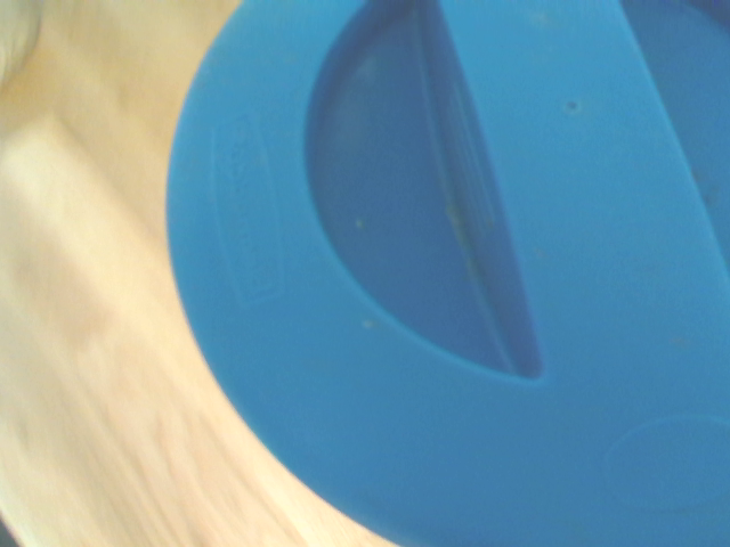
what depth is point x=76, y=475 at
20.3 inches
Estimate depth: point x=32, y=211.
23.6 inches
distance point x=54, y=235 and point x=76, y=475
8.0 inches
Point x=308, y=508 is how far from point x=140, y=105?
15.1 inches
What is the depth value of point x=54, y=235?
23.2 inches
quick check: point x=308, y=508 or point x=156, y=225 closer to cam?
point x=308, y=508
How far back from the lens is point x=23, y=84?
25.6 inches
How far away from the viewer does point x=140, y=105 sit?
24.9 inches
